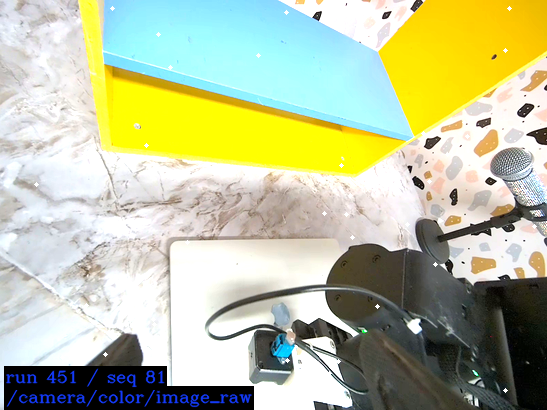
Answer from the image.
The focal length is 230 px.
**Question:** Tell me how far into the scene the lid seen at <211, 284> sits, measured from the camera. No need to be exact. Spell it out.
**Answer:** Twelve inches

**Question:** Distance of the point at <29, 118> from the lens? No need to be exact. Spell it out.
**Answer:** Ten inches

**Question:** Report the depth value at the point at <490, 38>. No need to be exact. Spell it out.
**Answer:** Fifteen inches

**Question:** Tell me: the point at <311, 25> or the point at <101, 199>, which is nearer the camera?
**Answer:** The point at <101, 199>

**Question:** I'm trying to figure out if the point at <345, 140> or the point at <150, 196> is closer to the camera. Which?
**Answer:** The point at <150, 196>

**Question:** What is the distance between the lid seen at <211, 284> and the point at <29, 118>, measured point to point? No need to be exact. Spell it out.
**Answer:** Twelve inches

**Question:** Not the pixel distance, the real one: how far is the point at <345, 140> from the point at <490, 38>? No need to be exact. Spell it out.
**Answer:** Ten inches

